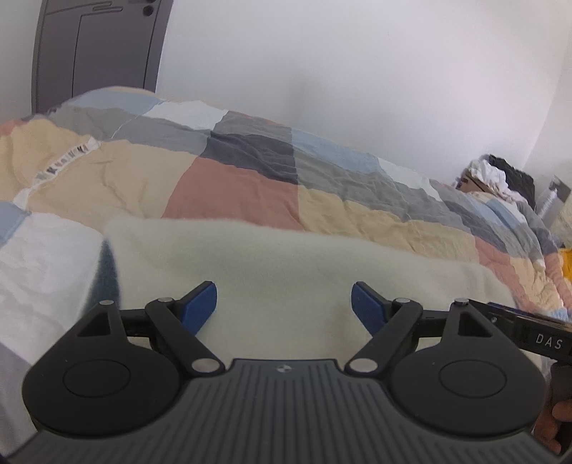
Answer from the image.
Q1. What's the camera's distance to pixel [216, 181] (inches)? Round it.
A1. 15

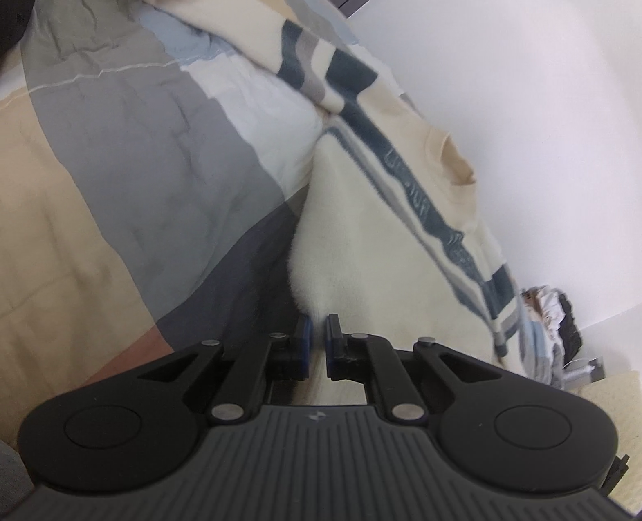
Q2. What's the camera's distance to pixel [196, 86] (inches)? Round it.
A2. 10

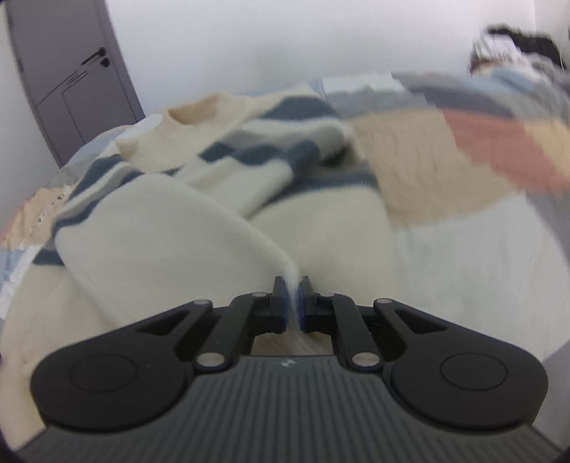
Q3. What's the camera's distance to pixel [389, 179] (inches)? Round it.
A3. 11

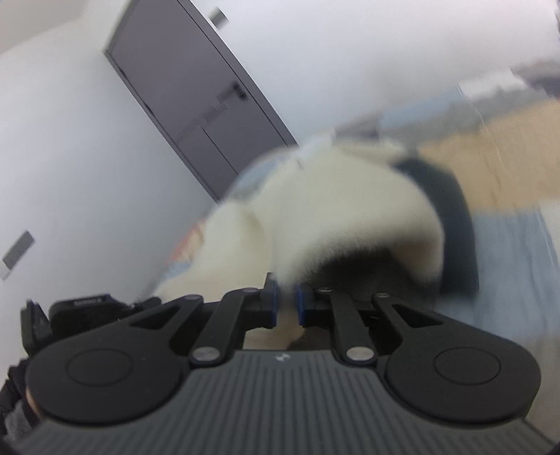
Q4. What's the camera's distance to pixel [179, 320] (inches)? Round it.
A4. 3

